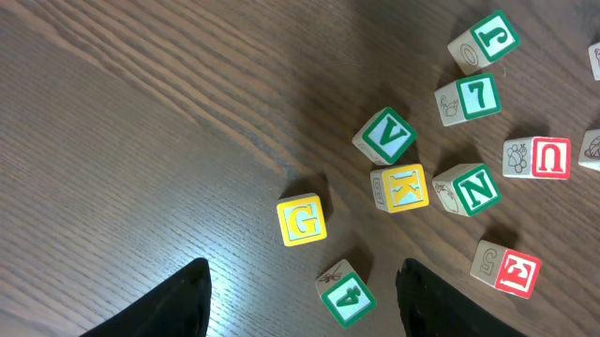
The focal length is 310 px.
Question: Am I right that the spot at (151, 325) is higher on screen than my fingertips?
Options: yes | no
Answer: no

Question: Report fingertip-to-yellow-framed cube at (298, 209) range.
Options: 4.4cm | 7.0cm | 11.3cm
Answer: 11.3cm

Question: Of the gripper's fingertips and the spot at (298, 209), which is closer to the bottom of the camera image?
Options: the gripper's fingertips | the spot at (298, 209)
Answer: the gripper's fingertips

